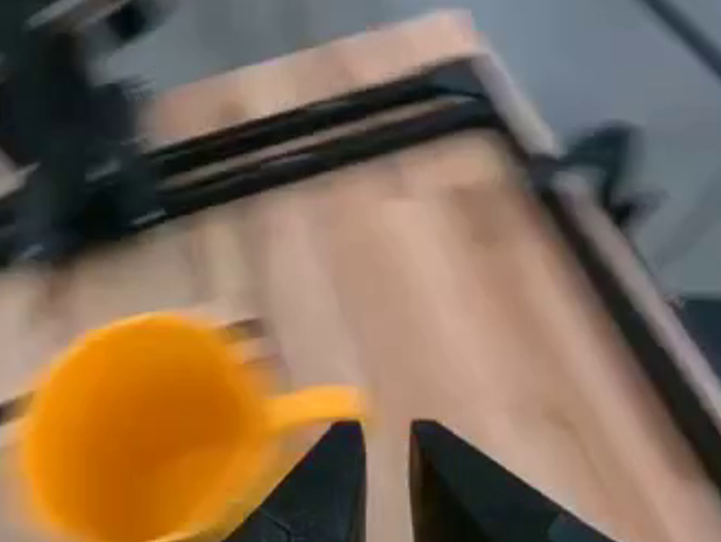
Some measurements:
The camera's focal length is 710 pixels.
The spot at (603, 62) vs the spot at (305, 233): how much deeper into the scene is the first in cm? Don't use digits.
one hundred forty-eight centimetres
Depth of the spot at (362, 235) from the viewer in cm? Don't use digits.
sixty-two centimetres
Is the camera more than 100 centimetres away from the spot at (623, 18)?
yes
